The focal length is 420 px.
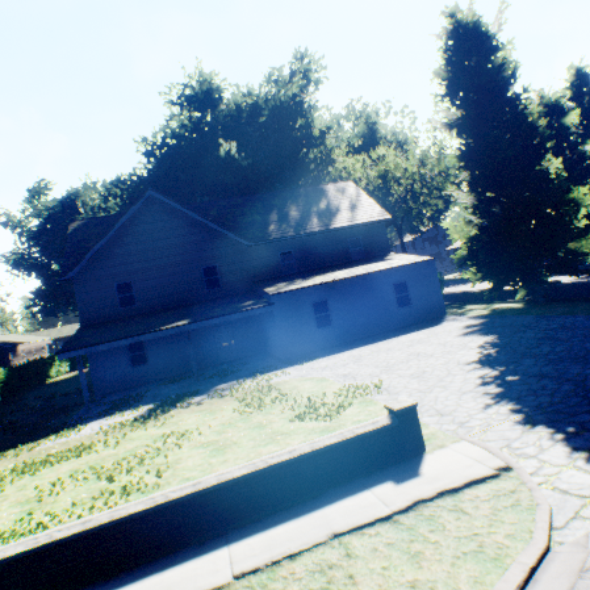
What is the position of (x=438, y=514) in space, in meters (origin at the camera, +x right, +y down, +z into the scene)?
(1.90, 2.87, 5.67)

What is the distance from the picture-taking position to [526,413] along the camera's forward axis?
327 inches

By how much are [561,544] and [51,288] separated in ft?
262

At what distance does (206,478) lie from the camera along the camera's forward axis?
22.4 ft

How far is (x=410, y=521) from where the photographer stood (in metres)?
5.68

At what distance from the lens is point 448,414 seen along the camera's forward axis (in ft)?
30.4

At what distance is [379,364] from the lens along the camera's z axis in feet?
51.7

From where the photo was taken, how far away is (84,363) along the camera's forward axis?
160 ft

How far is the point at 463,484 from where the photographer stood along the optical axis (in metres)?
6.22

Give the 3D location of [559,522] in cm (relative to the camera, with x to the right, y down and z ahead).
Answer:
(315, 268, 504)

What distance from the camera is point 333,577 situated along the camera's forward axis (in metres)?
5.02

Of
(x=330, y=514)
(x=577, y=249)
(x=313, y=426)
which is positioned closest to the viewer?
(x=330, y=514)

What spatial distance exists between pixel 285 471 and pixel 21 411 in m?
24.2

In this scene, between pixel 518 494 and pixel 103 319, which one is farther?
pixel 103 319

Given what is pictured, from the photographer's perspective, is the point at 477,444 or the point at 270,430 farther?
the point at 270,430

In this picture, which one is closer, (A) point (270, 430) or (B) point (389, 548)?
(B) point (389, 548)

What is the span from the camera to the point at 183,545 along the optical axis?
651 cm

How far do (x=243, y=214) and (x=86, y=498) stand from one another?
22769 millimetres

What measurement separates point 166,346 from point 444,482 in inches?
859

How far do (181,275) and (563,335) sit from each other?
2035 centimetres

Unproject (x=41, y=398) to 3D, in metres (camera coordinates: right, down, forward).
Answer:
(-16.76, 6.77, 29.44)

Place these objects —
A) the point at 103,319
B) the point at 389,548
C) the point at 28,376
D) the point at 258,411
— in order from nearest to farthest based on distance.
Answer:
the point at 389,548 → the point at 258,411 → the point at 103,319 → the point at 28,376

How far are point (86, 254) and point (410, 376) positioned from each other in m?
19.8
